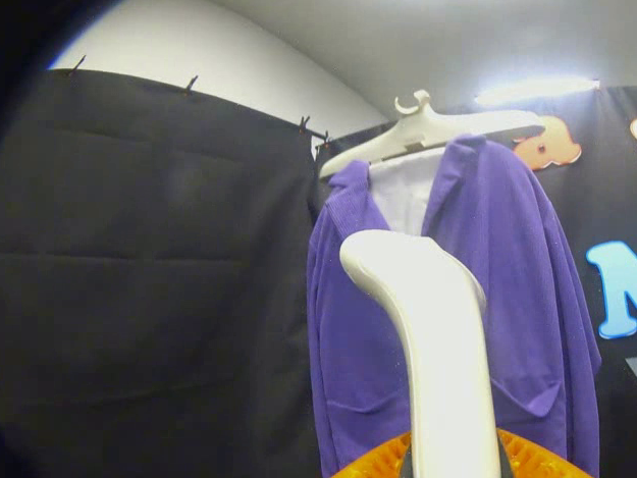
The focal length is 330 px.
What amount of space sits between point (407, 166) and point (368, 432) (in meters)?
0.43

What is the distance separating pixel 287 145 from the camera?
4.578 ft

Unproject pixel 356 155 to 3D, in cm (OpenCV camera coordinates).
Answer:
(5.6, -16.7, 57.2)

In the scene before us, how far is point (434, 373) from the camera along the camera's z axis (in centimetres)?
10.3

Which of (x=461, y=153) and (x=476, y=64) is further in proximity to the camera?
(x=476, y=64)

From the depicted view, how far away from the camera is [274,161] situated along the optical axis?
4.292 ft

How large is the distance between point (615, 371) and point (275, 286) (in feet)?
3.48

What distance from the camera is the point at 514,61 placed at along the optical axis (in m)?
2.06

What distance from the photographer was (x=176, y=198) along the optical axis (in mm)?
950

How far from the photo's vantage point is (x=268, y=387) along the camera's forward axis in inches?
35.85

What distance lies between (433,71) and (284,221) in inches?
86.49

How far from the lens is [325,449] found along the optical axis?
0.42 m

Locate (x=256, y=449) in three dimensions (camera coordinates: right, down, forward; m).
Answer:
(-0.257, 0.668, 0.802)

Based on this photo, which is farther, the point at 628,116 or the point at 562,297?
the point at 628,116

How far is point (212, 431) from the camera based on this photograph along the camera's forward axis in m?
0.77

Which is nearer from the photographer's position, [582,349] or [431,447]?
[431,447]

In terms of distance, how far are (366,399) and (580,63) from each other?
10.050ft

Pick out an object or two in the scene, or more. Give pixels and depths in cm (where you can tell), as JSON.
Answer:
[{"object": "purple garment", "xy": [528, 316], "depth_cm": 29.4}, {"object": "hanger", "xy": [431, 133]}]
